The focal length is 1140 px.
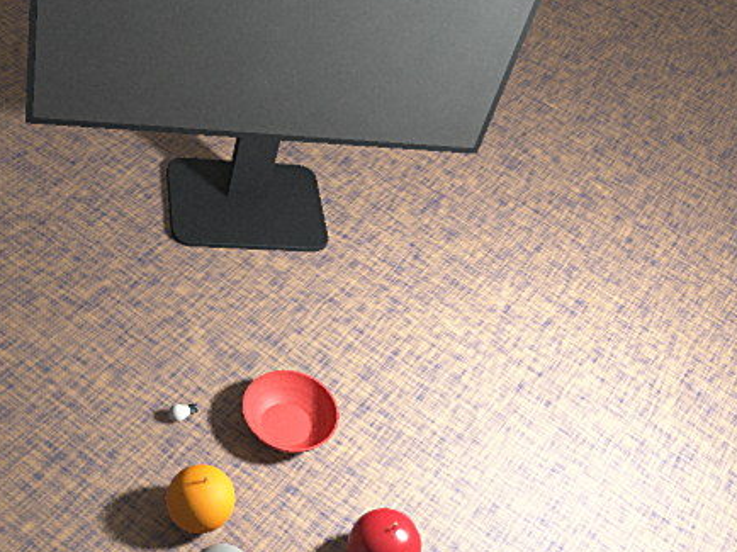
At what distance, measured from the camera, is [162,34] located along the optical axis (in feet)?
4.450

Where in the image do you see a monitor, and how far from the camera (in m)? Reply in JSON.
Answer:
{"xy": [272, 21], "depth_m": 1.370}

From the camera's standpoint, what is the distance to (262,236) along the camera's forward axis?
155.9 cm

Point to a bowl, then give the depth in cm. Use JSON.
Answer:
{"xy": [291, 411], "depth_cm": 138.1}

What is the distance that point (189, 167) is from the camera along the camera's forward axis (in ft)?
5.302

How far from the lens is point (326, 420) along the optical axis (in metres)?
1.368

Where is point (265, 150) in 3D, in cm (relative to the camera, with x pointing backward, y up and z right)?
(-153.9, 17.1, -14.0)

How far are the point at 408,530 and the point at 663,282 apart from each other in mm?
677

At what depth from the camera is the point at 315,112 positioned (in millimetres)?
1491

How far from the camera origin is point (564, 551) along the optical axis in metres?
1.349

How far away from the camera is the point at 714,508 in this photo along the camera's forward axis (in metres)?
1.448

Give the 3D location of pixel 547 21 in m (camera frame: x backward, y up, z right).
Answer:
(-2.128, 0.473, 0.332)

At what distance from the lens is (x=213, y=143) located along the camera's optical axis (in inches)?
66.03
